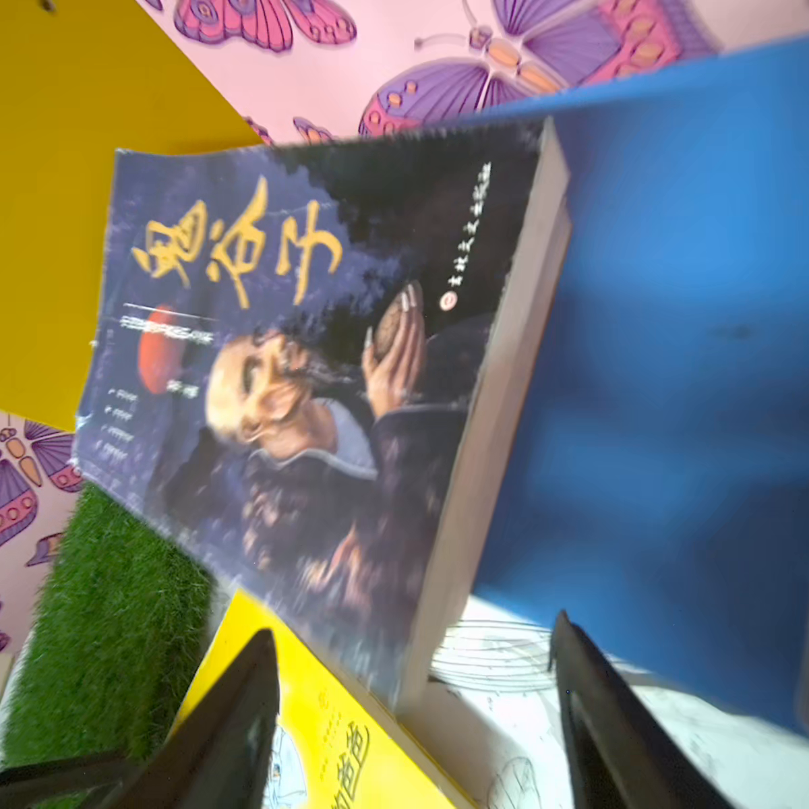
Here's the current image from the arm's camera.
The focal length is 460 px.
**To tap the turf on the edge nearest to the gripper, which edge should the gripper aim for, right or left as seen by the camera?**
right

**To keep a tool well away from the yellow book, on which side of the turf should it wait, left or right in the image?**
left

**Moving straight at a fixed speed, which of the turf or the yellow book would take the camera fewer seconds to touch?**
the yellow book

